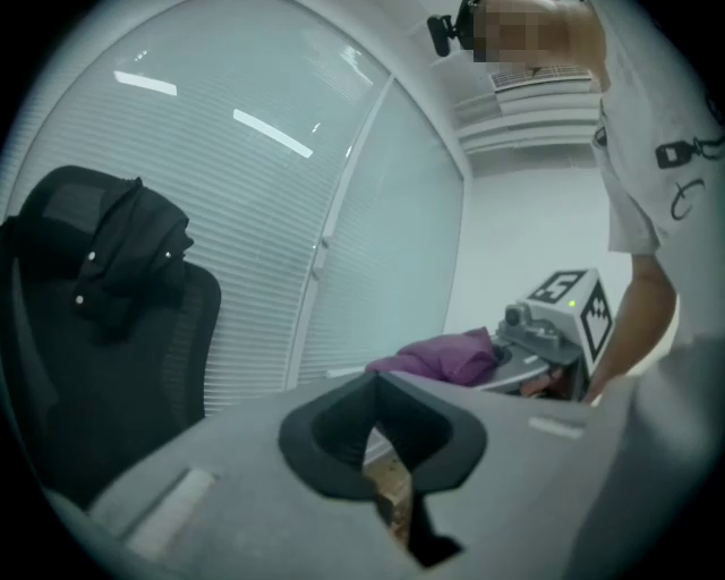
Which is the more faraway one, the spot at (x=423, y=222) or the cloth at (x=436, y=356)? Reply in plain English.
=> the spot at (x=423, y=222)
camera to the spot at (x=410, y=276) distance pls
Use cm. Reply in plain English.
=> 88.4 cm or so.
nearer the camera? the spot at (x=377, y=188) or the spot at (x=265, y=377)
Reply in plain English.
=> Going with the spot at (x=265, y=377).
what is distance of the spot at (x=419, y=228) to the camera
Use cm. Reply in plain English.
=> The spot at (x=419, y=228) sits about 90.9 cm away.
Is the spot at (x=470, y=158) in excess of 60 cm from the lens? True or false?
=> true
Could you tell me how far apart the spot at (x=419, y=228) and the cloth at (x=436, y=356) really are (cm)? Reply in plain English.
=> 91.5 cm
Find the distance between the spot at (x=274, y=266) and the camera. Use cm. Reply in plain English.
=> Roughly 45.2 cm.
